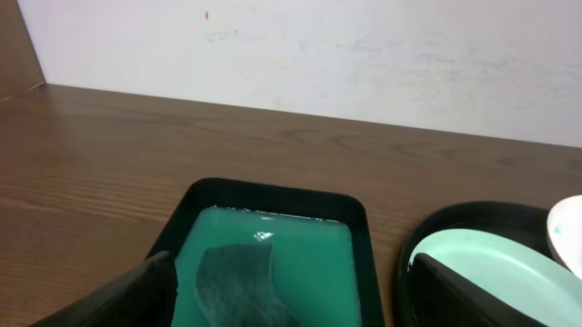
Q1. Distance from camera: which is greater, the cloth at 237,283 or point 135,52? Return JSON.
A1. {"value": "point 135,52"}

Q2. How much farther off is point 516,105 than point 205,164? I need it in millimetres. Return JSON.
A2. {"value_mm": 142}

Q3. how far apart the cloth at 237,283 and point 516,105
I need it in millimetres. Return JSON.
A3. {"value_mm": 606}

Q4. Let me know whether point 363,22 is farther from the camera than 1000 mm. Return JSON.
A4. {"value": false}

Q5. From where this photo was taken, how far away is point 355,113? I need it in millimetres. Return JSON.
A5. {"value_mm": 581}

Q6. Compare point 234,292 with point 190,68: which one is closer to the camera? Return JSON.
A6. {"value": "point 234,292"}

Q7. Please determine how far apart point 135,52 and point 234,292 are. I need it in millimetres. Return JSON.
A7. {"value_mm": 494}

